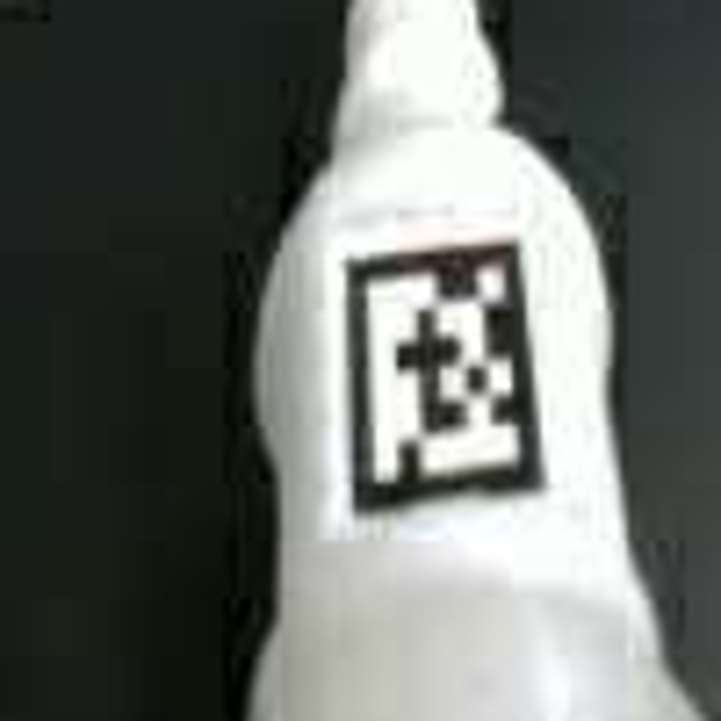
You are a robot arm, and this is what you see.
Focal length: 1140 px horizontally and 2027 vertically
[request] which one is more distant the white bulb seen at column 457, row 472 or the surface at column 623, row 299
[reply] surface at column 623, row 299
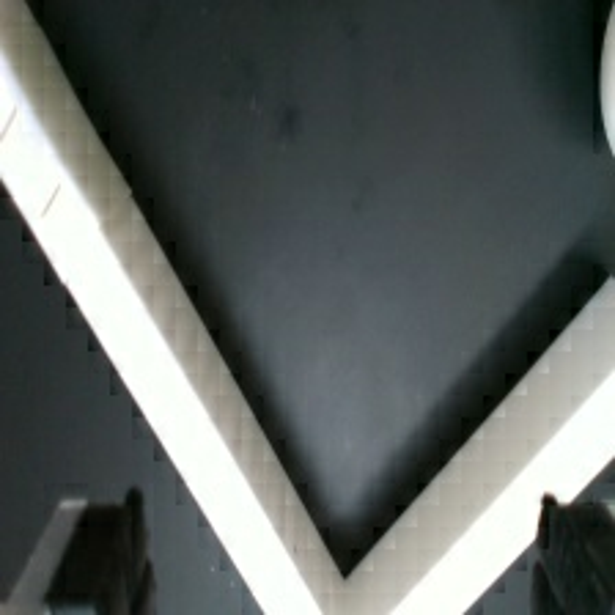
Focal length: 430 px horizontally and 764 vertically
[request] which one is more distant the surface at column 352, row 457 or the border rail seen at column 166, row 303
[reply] surface at column 352, row 457
